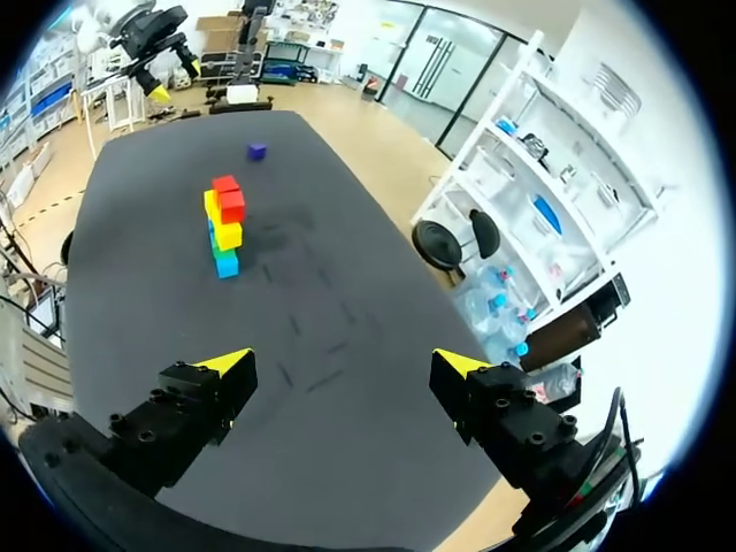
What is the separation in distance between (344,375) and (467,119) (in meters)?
3.393

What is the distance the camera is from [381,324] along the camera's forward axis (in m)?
0.377

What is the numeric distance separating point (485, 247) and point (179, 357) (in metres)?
1.188

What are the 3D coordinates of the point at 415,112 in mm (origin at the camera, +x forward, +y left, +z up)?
(2976, -935, 2311)

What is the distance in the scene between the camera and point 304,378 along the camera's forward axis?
292 mm

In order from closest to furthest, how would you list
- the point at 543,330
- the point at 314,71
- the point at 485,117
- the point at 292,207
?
1. the point at 292,207
2. the point at 485,117
3. the point at 543,330
4. the point at 314,71

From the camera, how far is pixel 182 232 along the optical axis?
337 millimetres

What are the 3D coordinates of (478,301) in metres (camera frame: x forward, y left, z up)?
(1.047, -0.605, -0.162)

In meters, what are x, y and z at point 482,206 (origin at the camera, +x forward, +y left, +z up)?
(1.259, -0.767, 0.365)

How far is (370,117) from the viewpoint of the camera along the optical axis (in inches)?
109.08

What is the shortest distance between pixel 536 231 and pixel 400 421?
125.5cm

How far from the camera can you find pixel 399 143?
2.584m

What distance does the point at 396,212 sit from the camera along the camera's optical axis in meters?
1.795

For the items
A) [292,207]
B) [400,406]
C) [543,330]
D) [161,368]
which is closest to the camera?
[161,368]

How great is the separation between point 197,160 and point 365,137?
7.506ft

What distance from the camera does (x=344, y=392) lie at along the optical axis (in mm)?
299

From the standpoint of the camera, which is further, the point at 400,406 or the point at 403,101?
the point at 403,101

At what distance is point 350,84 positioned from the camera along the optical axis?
3.242 meters

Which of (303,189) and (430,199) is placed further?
(430,199)

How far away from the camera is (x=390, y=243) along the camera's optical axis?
0.488m

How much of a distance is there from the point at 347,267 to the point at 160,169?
482 millimetres

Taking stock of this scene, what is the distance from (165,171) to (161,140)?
0.166m

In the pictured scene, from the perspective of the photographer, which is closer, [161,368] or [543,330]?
[161,368]
